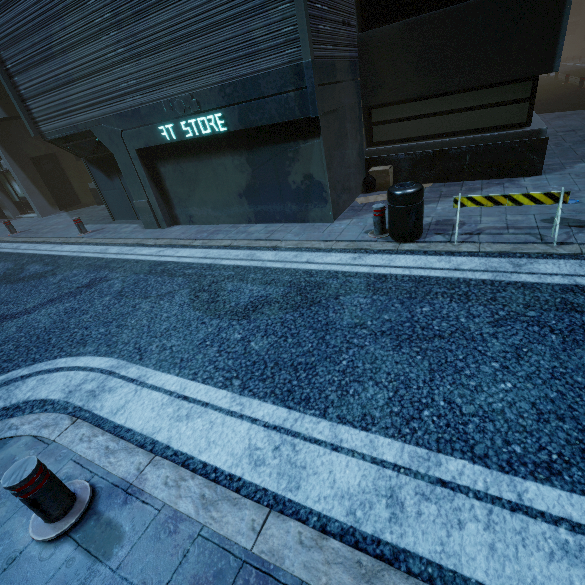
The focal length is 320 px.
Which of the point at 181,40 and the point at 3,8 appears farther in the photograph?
the point at 3,8

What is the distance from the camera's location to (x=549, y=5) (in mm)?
5891

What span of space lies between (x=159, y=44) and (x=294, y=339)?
22.2ft

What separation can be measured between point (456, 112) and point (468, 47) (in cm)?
130

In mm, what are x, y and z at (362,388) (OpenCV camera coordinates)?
(698, 953, 3150)

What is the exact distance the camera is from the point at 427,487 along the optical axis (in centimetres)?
227

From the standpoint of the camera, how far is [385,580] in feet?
6.16

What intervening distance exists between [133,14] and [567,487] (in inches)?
377

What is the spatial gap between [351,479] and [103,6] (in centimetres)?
951

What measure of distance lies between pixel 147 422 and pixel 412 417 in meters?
2.64

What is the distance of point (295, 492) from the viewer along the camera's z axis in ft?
8.08

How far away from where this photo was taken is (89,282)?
710 centimetres

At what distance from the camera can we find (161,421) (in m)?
3.32

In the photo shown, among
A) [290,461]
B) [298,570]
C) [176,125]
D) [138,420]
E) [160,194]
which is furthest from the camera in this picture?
[160,194]

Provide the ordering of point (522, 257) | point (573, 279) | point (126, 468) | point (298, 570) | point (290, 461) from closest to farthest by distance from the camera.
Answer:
1. point (298, 570)
2. point (290, 461)
3. point (126, 468)
4. point (573, 279)
5. point (522, 257)

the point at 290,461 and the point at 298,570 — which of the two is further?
the point at 290,461

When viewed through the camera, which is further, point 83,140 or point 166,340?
point 83,140

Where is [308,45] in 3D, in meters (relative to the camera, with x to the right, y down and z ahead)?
(0.27, -4.04, 5.27)

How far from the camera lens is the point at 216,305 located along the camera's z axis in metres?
5.14

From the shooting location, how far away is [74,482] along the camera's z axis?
282 centimetres

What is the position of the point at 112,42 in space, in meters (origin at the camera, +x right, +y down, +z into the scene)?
(-3.89, -5.41, 7.06)

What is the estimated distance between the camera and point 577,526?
1918 mm

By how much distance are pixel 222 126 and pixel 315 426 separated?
648cm
